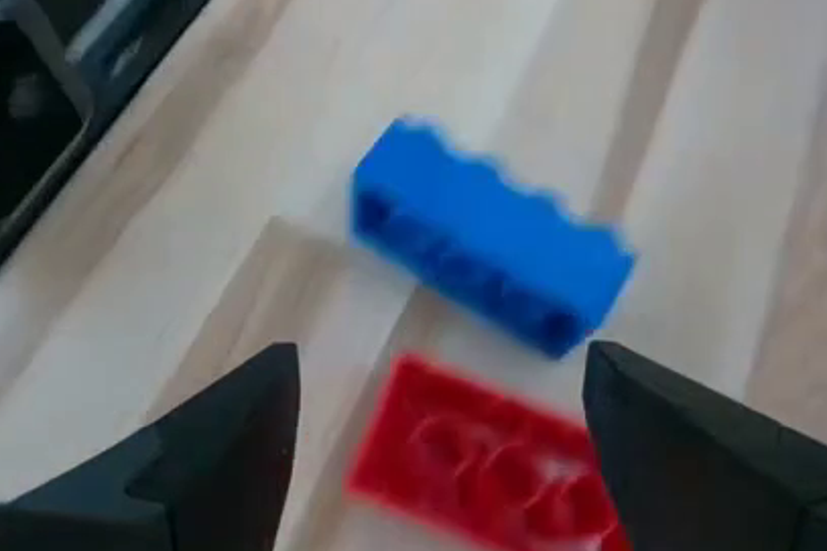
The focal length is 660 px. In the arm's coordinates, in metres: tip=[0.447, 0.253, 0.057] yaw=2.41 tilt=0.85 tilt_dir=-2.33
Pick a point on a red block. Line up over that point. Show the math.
Red block: pixel (496, 486)
Where the gripper would land: (426, 417)
Offset right in the picture ≈ 0.015 m
Offset up in the picture ≈ -0.014 m
Picture right, in the arm's axes = (cos(yaw), sin(yaw)) = (cos(2.41), sin(2.41)) = (-0.744, 0.668)
Picture up, in the arm's axes = (-sin(yaw), cos(yaw)) = (-0.668, -0.744)
Move = offset right × picture right + offset up × picture up = 0.015 × (-0.744, 0.668) + (-0.014) × (-0.668, -0.744) = (-0.002, 0.020) m
New position = tip + move = (0.447, 0.253) + (-0.002, 0.020) = (0.445, 0.273) m
Distance to move = √((-0.002)² + 0.020²) = 0.02010 m
Lined up already (within 0.02 m)? 0.02010 ≥ 0.02, so no
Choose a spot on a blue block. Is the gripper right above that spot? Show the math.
Blue block: pixel (492, 265)
Where the gripper would land: (426, 417)
Offset right in the picture ≈ 0.014 m
Offset up in the picture ≈ 0.032 m
Picture right, in the arm's axes = (cos(yaw), sin(yaw)) = (cos(2.41), sin(2.41)) = (-0.744, 0.668)
Picture up, in the arm's axes = (-sin(yaw), cos(yaw)) = (-0.668, -0.744)
Move = offset right × picture right + offset up × picture up = 0.014 × (-0.744, 0.668) + 0.032 × (-0.668, -0.744) = (-0.032, -0.014) m
New position = tip + move = (0.447, 0.253) + (-0.032, -0.014) = (0.415, 0.239) m
Distance to move = √((-0.032)² + (-0.014)²) = 0.035 m
Lined up (within 0.02 m)? 0.035 ≥ 0.02, so no
